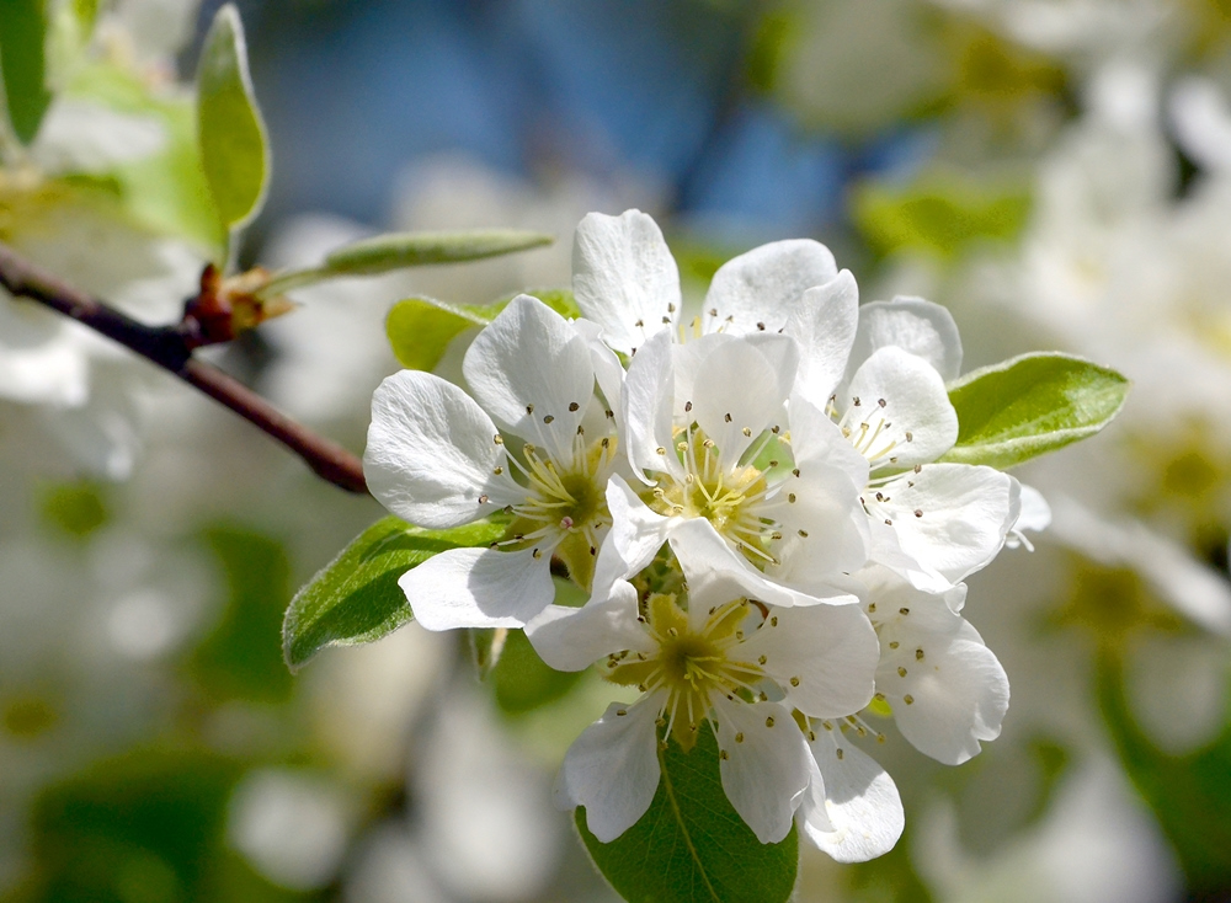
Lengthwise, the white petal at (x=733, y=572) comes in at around 0.6 inches.
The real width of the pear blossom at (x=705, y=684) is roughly 1.1 inches.
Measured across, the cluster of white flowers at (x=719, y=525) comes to 2.2 inches.
